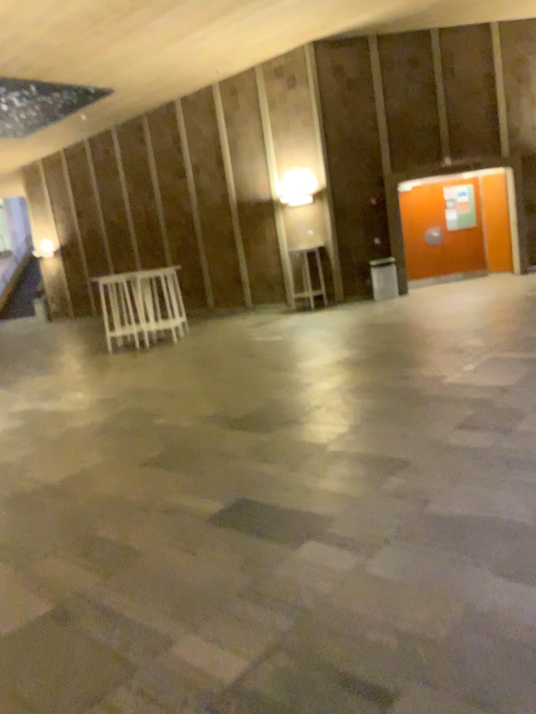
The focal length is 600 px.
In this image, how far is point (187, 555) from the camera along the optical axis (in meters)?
2.58

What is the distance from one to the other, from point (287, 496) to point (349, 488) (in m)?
0.31

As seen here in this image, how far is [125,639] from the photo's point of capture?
6.70 feet

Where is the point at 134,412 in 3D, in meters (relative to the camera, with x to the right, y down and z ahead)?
(-1.09, 0.52, 4.93)

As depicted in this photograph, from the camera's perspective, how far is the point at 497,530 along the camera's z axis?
2.41 metres

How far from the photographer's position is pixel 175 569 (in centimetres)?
247

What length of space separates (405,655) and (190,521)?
139cm

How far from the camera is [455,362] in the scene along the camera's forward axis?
4.98 meters

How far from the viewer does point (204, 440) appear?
413cm

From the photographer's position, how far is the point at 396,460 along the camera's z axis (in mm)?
3293

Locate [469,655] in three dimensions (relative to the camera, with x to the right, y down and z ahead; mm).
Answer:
(577, 874, 1711)

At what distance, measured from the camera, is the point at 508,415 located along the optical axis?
3701 mm

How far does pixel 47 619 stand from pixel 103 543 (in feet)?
1.93

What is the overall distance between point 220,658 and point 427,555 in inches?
34.7

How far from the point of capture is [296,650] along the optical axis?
184 cm

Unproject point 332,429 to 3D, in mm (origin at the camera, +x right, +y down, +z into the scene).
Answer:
(437, 537, 4008)

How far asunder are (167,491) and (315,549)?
115 cm

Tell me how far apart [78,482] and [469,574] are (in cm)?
244
